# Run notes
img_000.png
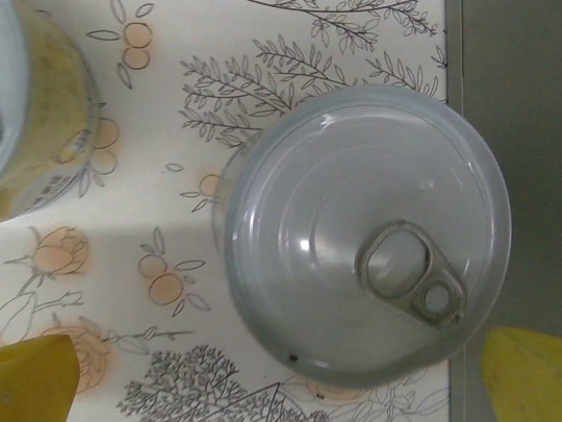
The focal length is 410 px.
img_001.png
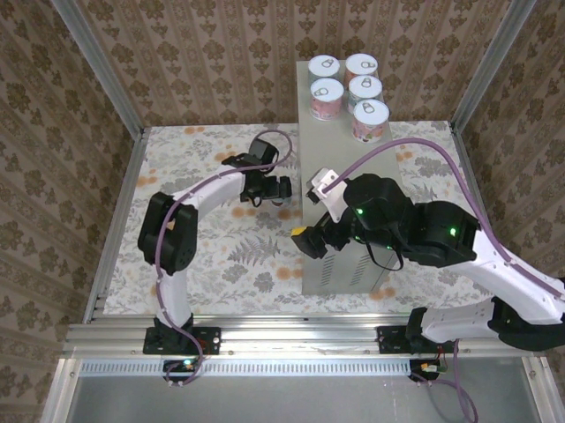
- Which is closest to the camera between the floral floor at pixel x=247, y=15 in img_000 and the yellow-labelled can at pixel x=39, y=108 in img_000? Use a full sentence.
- Weighing the floral floor at pixel x=247, y=15 in img_000 against the yellow-labelled can at pixel x=39, y=108 in img_000 for camera distance, the nearer is the yellow-labelled can.
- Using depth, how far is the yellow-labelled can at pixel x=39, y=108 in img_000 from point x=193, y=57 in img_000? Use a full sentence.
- The direct distance between the yellow-labelled can at pixel x=39, y=108 in img_000 and point x=193, y=57 in img_000 works out to 0.069 m.
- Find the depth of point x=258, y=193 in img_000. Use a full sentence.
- Along the camera's viewing axis, point x=258, y=193 in img_000 is 0.093 m out.
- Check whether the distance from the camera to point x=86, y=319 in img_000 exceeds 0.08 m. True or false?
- True.
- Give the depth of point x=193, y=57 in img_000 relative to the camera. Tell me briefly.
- The depth of point x=193, y=57 in img_000 is 0.145 m.
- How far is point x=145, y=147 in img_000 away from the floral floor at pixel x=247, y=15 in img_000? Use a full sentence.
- A straight line from point x=145, y=147 in img_000 to the floral floor at pixel x=247, y=15 in img_000 would be 0.061 m long.
